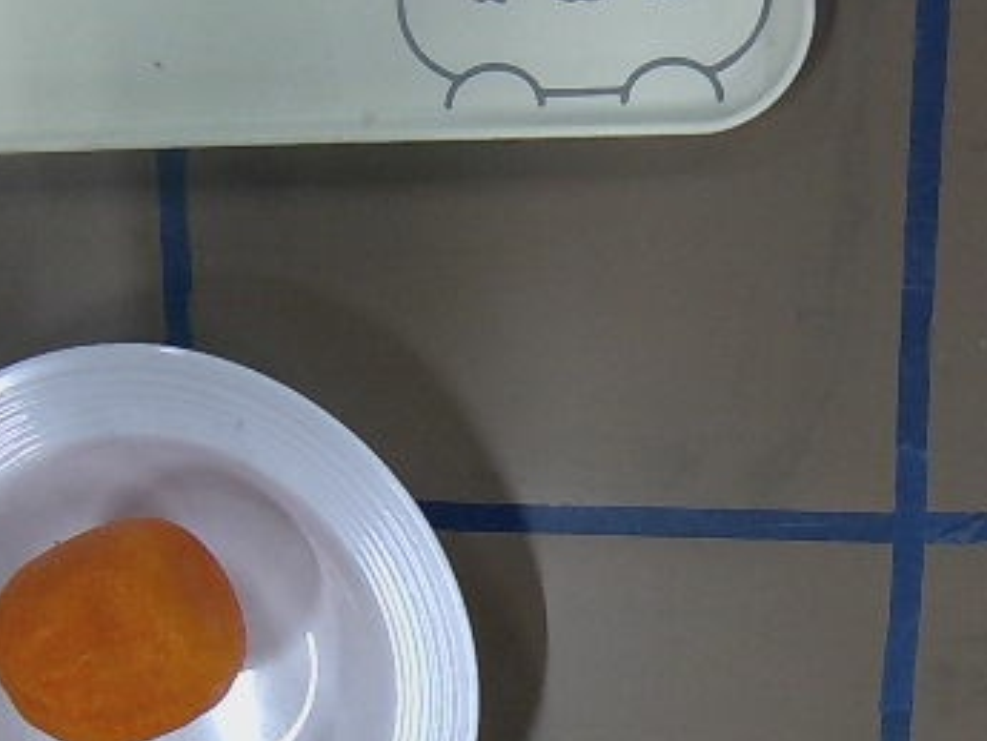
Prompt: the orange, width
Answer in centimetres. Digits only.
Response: 7.5

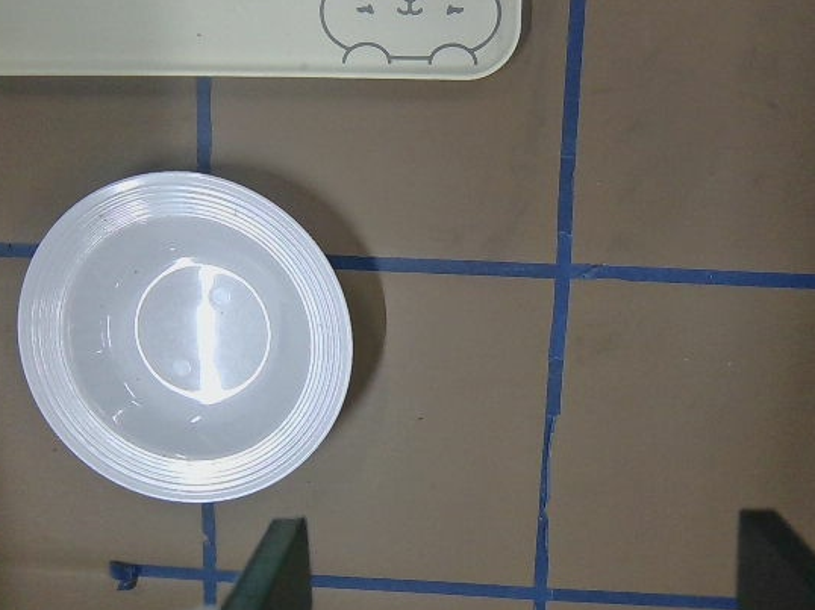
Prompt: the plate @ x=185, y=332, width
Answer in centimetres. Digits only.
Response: 22.1

